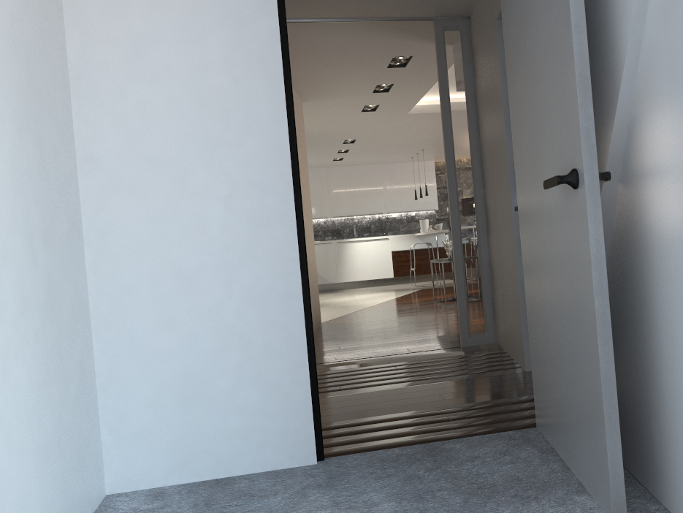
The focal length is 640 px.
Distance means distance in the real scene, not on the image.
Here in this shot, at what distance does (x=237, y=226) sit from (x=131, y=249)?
1.27 ft

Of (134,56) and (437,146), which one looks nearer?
(134,56)

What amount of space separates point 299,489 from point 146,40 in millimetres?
1717

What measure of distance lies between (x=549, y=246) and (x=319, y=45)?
145 inches

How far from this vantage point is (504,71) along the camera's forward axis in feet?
12.2

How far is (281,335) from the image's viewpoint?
8.20 ft

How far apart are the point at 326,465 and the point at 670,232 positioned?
5.05 ft

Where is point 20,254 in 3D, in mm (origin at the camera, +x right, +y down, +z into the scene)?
(-869, -6, 1838)

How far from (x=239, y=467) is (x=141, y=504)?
1.18 ft

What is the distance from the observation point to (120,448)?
8.02ft

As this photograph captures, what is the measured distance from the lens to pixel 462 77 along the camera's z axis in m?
4.83

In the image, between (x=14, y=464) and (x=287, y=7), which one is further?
(x=287, y=7)

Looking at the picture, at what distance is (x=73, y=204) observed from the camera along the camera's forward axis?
7.70 feet

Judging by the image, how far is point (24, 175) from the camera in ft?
6.29

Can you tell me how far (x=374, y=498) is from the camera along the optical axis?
211 cm

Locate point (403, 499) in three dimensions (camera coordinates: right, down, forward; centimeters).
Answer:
(20, 78, 207)

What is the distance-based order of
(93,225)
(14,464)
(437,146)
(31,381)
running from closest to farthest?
1. (14,464)
2. (31,381)
3. (93,225)
4. (437,146)

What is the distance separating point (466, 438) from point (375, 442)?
1.25ft

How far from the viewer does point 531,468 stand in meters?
2.21

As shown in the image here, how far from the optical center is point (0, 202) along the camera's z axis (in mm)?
1738

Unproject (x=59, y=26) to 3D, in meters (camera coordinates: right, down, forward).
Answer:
(-0.99, -0.81, 2.36)

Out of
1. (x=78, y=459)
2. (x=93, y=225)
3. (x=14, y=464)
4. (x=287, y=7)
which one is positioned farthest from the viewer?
(x=287, y=7)

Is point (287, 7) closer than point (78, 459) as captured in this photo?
No
